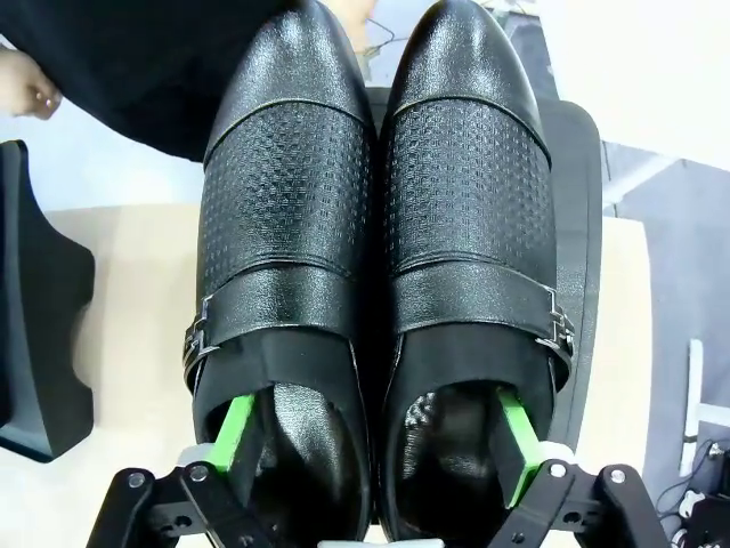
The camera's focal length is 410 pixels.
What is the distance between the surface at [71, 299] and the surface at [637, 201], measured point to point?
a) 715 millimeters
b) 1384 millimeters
b
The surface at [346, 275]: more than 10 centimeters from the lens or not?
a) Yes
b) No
a
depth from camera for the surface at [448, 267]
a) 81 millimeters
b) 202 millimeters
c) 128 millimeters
c
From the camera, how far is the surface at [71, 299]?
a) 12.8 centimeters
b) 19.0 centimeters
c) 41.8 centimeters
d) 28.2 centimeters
d
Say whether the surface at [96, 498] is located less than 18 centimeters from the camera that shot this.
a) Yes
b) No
b
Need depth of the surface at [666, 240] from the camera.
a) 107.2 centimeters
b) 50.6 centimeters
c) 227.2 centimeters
a
